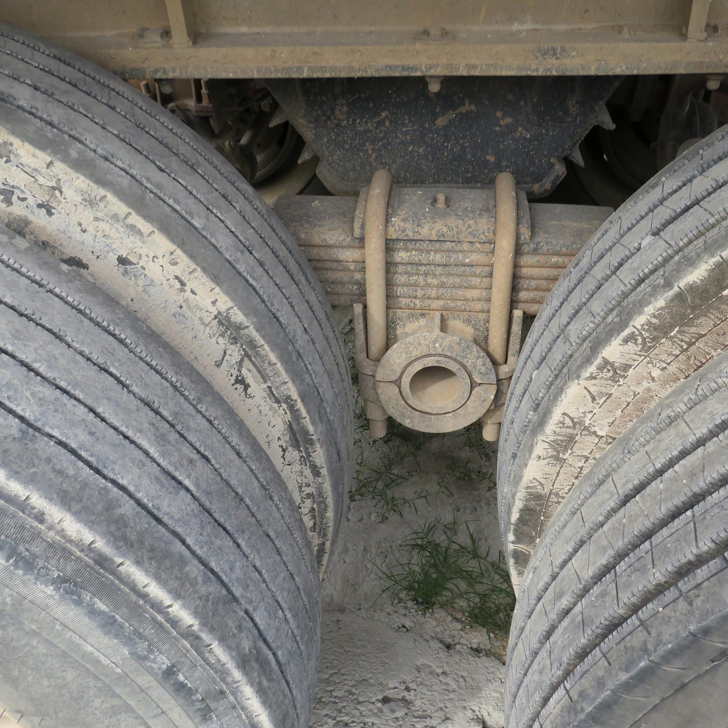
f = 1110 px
How wide is the pivot bushing near (436,382) from the gripper's point of view?

Approximately 18 centimetres

how far away is the grass tuft near (453,576) from the pivot bushing near (436,382)

Approximately 36 centimetres

How far into the scene is the u-bolt near (503,265), counting from the camera?

Approximately 152 centimetres

